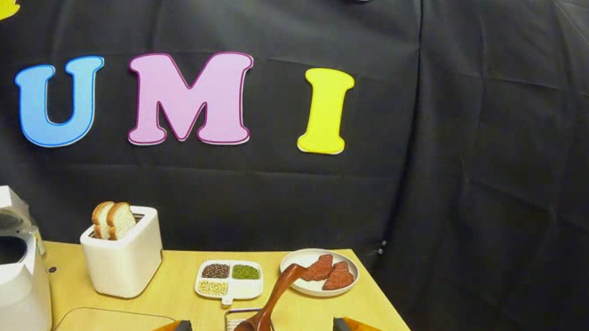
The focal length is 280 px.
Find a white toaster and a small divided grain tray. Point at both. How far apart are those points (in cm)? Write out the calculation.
White toaster: at (123, 254), depth ≈ 52.3 cm
Small divided grain tray: at (228, 280), depth ≈ 65.2 cm
Offset in the image plane ≈ 22.6 cm
Depth offset = 65.2 - 52.3 = 12.9 cm
Distance = sqrt(offset in the image plane^2 + depth offset^2) = sqrt(22.6^2 + 12.9^2) = 26.0 cm
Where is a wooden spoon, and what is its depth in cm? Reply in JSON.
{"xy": [273, 303], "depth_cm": 42.3}
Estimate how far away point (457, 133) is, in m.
0.74
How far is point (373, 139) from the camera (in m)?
0.89
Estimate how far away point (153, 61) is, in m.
0.71
